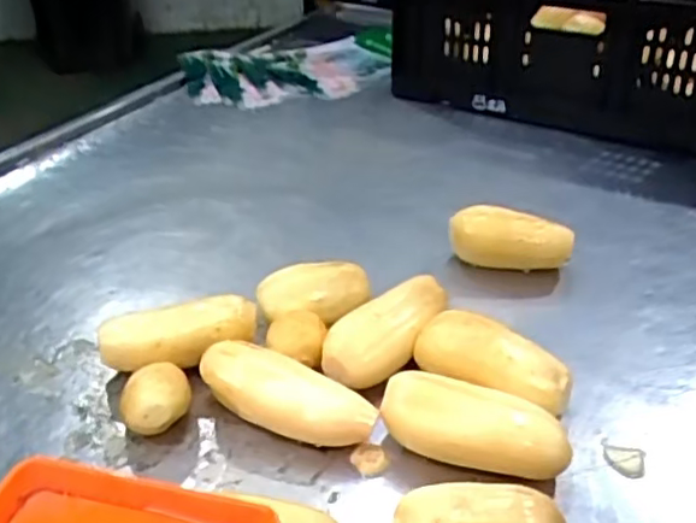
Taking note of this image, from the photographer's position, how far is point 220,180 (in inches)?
44.93

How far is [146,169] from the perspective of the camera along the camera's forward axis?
1.19 metres

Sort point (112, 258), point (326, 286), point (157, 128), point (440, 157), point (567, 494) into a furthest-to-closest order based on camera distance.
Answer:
point (157, 128) → point (440, 157) → point (112, 258) → point (326, 286) → point (567, 494)

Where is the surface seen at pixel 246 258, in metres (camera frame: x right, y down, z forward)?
(-0.133, -0.004, 0.957)

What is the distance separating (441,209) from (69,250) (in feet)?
1.65

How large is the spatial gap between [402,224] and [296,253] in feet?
0.49

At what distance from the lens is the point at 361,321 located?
0.72 metres

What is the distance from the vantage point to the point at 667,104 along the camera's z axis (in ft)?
3.87

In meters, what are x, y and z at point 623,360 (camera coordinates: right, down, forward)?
(0.290, 0.105, 0.773)

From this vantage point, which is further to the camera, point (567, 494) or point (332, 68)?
point (332, 68)

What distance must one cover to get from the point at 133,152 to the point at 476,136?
57.6cm

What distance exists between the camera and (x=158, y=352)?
71.3cm

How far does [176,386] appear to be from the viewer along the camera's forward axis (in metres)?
0.68

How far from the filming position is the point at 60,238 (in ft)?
3.30

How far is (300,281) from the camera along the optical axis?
2.613 feet

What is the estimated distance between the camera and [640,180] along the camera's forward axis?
112.9 cm

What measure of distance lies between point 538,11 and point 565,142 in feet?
0.83

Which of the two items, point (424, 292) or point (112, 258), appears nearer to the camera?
point (424, 292)

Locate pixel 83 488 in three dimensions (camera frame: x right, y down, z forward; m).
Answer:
(-0.177, 0.152, 0.490)

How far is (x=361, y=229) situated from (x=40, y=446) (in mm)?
491

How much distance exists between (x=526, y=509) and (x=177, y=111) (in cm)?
102.4

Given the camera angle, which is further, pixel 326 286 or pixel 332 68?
pixel 332 68

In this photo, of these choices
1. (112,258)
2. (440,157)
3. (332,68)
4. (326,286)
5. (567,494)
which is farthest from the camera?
(332,68)
